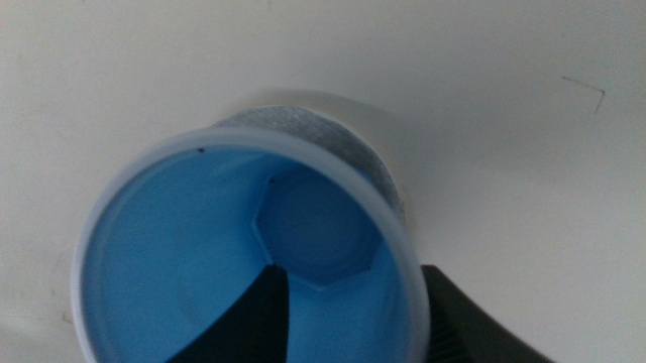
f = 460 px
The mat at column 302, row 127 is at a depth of 0.16 m.
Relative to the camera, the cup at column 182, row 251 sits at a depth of 0.14 m.
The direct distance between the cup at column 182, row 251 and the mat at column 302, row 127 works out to 0.06 m.
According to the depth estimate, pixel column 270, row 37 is 0.16 m from the camera.
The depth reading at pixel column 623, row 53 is 0.14 m.
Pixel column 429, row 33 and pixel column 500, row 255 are 0.08 m apart.
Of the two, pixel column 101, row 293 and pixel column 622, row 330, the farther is pixel column 622, row 330.
